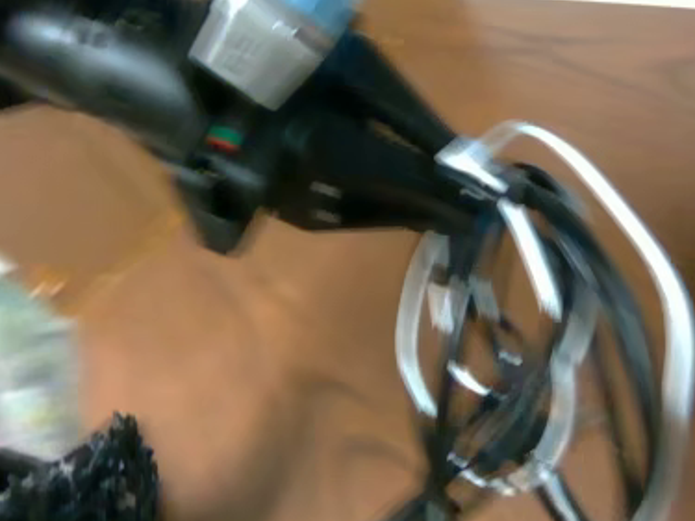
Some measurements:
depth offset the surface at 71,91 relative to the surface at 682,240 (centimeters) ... -20.3
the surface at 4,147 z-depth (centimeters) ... 84.3
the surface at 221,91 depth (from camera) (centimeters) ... 19.8
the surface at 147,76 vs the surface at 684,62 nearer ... surface at 147,76
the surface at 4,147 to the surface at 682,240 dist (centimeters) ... 82.5
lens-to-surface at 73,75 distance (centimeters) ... 21.2
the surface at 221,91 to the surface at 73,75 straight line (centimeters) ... 5.4
